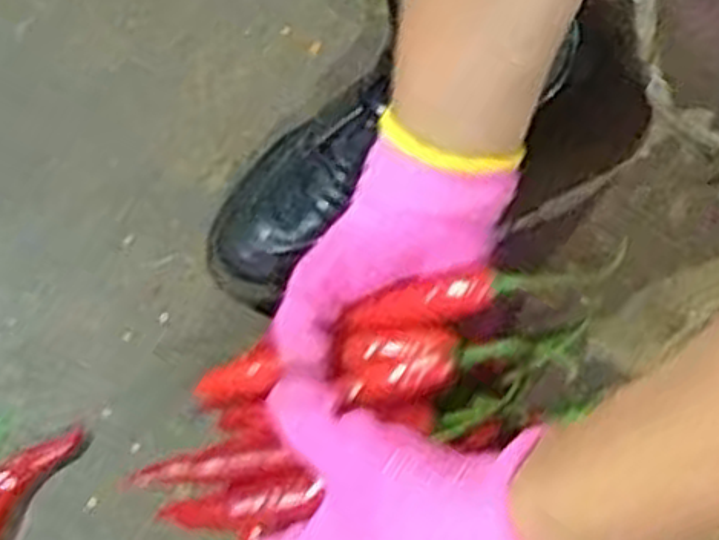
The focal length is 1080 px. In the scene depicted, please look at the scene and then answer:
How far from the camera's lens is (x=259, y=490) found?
0.461m

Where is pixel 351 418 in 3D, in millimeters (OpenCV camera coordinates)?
(-3, 58, 430)

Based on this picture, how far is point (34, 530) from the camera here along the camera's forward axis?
571 millimetres

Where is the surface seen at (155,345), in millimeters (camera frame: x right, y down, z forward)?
(-110, 41, 597)

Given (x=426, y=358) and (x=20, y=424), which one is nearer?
(x=426, y=358)

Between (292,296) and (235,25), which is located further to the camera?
(235,25)

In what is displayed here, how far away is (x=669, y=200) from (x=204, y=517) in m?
0.304

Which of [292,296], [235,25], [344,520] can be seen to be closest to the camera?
[344,520]

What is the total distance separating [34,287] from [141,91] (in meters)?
0.131

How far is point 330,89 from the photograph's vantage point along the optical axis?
0.630m

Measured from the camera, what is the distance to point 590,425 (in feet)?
1.135

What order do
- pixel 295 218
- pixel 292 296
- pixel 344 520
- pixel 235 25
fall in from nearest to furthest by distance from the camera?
pixel 344 520 → pixel 292 296 → pixel 295 218 → pixel 235 25

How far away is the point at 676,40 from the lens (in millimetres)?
527

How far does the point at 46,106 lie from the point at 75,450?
0.205 m

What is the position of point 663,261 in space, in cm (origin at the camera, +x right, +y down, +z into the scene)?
(16.7, -0.5, 58.8)

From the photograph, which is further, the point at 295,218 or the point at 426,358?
the point at 295,218

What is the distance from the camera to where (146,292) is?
60.6cm

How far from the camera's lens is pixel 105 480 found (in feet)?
1.891

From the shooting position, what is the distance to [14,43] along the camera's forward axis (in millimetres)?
660

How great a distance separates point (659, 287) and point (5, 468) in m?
0.362

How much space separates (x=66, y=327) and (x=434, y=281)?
229 millimetres

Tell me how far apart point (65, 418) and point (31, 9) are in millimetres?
253

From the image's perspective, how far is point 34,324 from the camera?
0.608 metres
